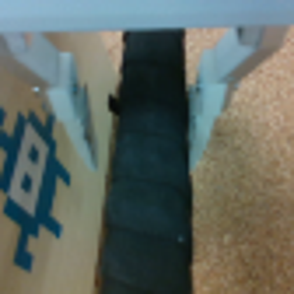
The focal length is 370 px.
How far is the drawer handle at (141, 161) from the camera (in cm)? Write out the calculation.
Real size: about 2.5 cm
Edges: (113, 161), (187, 161)
Size in the image = 187 - 113 = 74 px
Depth = focal length * real size / size in the image = 370 * 2.5 / 74 = 12.5 cm
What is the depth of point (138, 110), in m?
0.14
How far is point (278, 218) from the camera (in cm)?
26.5
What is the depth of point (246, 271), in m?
0.25
